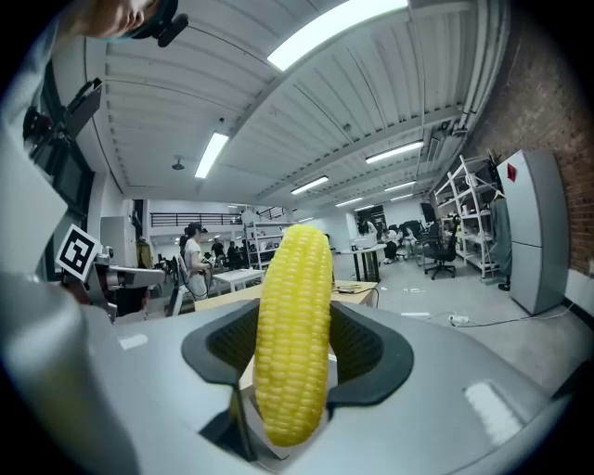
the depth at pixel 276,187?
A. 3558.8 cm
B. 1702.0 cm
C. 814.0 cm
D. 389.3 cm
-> D.
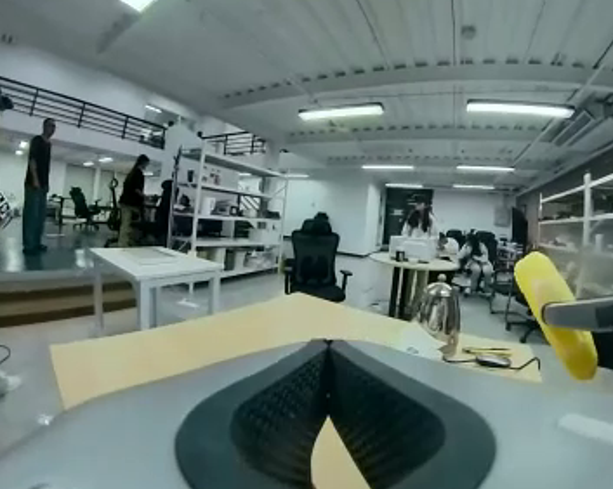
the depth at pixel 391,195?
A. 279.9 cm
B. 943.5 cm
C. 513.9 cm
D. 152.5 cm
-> C.
